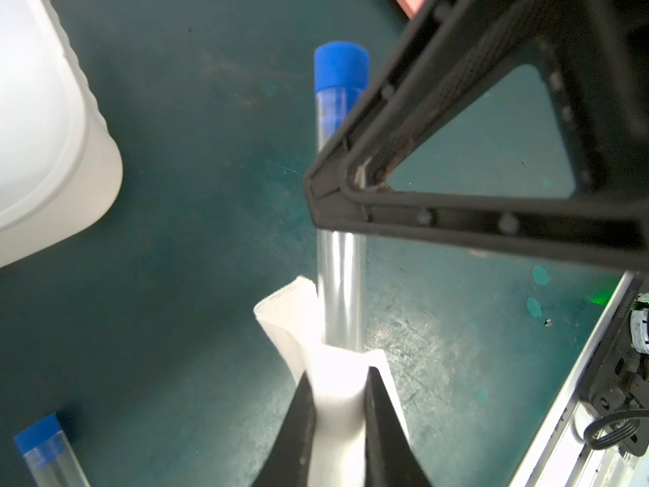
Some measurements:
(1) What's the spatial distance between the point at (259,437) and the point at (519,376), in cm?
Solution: 20.8 cm.
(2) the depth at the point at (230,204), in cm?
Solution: 19.9 cm.
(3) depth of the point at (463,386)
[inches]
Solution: 8.3 in.
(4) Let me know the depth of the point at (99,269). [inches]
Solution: 7.0 in.
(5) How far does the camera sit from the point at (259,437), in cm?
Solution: 18.1 cm.
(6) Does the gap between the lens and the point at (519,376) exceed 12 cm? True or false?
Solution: True.
